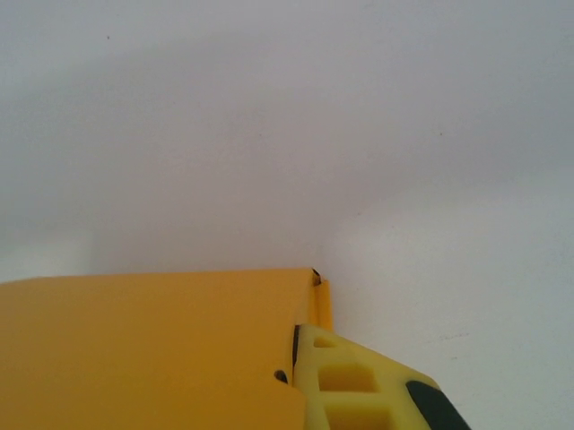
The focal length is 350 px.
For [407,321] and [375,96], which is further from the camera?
[375,96]

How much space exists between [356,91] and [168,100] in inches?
4.86

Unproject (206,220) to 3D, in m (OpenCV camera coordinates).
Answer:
(-0.050, 0.004, 0.213)

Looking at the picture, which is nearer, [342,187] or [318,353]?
[318,353]

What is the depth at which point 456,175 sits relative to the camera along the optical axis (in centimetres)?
18.9

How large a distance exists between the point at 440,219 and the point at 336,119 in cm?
8.2

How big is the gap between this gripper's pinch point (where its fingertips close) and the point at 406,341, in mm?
109

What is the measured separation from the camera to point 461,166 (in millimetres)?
189

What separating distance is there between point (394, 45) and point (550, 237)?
13.7 cm

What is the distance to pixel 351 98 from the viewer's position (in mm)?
208

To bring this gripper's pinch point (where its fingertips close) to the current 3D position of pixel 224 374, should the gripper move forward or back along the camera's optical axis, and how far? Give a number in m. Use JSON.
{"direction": "back", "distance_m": 0.023}

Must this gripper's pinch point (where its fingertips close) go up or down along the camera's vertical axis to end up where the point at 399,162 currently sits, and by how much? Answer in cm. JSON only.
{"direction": "up", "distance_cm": 6.5}

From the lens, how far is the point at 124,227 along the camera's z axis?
0.732 feet

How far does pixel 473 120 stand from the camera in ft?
0.629

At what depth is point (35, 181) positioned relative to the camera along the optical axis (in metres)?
0.243

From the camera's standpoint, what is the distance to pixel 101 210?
229mm

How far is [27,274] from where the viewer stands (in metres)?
0.232

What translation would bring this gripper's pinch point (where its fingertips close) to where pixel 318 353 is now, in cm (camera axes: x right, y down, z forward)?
(0.5, -0.6, -1.9)

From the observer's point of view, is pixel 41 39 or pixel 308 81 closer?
pixel 308 81

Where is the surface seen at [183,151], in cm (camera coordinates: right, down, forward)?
(-6.8, -4.0, 22.4)

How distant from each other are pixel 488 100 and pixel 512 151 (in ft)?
0.104

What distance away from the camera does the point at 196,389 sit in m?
0.064

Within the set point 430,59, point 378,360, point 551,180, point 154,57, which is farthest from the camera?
point 154,57

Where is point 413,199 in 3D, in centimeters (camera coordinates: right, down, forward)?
(6.8, -0.8, 19.1)

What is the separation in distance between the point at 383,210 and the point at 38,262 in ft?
0.740

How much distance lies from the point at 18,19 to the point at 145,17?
4.43 inches

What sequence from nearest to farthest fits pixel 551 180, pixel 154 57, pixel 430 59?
pixel 551 180, pixel 430 59, pixel 154 57
